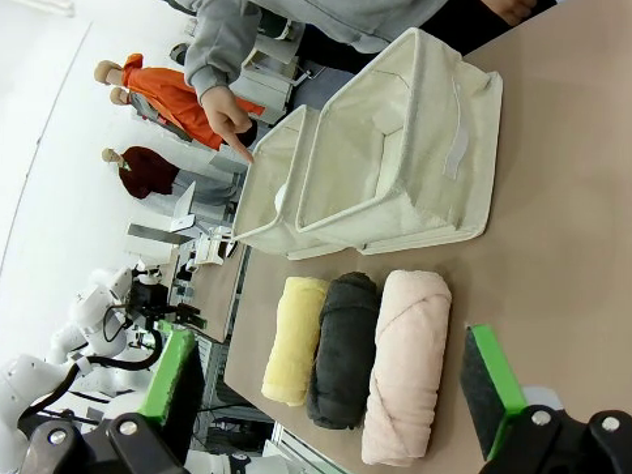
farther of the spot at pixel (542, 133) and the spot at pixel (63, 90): the spot at pixel (63, 90)
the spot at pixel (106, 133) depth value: 4.64 m
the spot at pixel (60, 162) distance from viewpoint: 4.33 m
